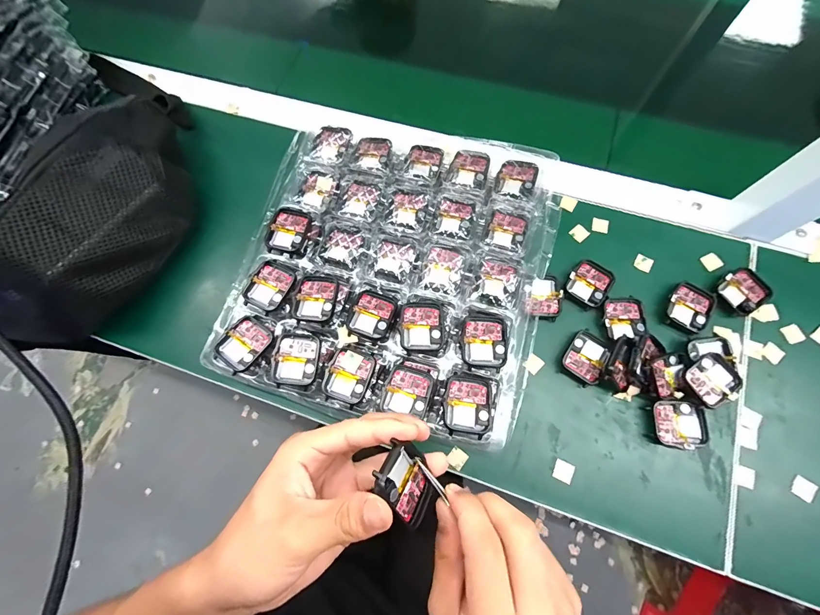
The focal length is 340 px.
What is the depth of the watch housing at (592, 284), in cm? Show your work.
Edge pixels: (598, 264), (578, 302)
Physical span ≈ 4.1 cm
Span in pixels = √((598 - 578)² + (302 - 264)²) = 43 px
Distance = focal length × physical span / span in pixels = 340 × 4.1 / 43 = 32.4 cm
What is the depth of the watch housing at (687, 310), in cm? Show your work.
Edge pixels: (668, 297), (710, 317)
Physical span ≈ 4.3 cm
Span in pixels = √((710 - 668)² + (317 - 297)²) = 47 px
Distance = focal length × physical span / span in pixels = 340 × 4.3 / 47 = 31.1 cm
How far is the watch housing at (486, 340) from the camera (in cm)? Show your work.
Edge pixels: (484, 314), (484, 367)
Physical span ≈ 4.5 cm
Span in pixels = 367 - 314 = 53 px
Distance = focal length × physical span / span in pixels = 340 × 4.5 / 53 = 28.9 cm
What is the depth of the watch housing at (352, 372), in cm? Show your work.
Edge pixels: (361, 349), (340, 401)
Physical span ≈ 4.7 cm
Span in pixels = √((361 - 340)² + (401 - 349)²) = 56 px
Distance = focal length × physical span / span in pixels = 340 × 4.7 / 56 = 28.5 cm
